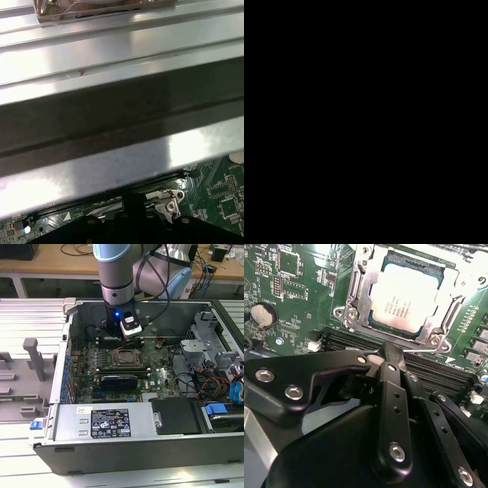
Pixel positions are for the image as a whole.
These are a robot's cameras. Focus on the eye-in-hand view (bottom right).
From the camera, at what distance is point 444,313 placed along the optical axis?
148mm

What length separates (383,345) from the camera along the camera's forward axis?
0.495 feet

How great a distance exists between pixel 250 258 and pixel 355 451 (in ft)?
0.569

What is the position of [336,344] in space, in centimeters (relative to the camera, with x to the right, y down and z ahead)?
(-2.7, -2.0, 18.4)

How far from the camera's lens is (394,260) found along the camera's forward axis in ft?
0.443

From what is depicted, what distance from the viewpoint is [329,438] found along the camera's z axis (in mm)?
66

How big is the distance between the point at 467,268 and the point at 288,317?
149mm

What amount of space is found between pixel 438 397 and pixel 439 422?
0.030m

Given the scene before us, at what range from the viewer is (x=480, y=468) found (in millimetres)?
84

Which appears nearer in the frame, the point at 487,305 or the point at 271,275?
the point at 487,305

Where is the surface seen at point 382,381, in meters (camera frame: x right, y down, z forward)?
(0.008, 0.008, 0.099)

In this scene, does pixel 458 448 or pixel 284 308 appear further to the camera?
pixel 284 308

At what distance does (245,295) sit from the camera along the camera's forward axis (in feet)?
0.594

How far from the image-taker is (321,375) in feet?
0.287

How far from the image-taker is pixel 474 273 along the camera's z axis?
132 millimetres

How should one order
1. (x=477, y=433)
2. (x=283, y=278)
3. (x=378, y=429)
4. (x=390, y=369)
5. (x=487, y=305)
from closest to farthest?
(x=378, y=429) → (x=477, y=433) → (x=390, y=369) → (x=487, y=305) → (x=283, y=278)

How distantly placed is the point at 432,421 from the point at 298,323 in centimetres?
14.8
